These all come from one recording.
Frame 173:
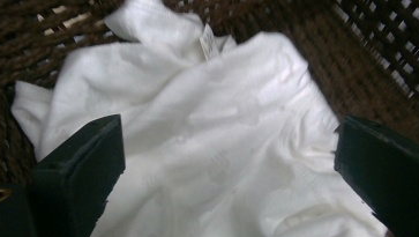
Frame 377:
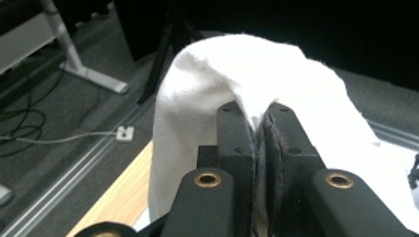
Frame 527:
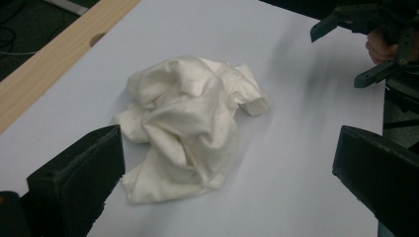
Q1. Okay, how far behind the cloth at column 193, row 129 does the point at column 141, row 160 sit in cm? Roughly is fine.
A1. 7

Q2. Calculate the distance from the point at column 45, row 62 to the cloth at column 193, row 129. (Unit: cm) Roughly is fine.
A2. 34

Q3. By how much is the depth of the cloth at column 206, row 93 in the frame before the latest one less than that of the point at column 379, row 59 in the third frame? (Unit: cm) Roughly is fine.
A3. 18

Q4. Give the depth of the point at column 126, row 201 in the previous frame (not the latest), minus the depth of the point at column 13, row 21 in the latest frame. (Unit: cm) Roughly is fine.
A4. -71

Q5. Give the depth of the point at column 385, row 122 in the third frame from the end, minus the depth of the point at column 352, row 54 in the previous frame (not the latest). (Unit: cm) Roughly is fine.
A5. -120

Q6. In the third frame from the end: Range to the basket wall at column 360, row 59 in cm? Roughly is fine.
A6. 20

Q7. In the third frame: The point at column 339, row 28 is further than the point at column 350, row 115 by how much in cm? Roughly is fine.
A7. 10

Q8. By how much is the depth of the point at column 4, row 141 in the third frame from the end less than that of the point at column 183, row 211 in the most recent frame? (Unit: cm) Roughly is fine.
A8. 13

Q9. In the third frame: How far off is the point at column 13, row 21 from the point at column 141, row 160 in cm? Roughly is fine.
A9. 162

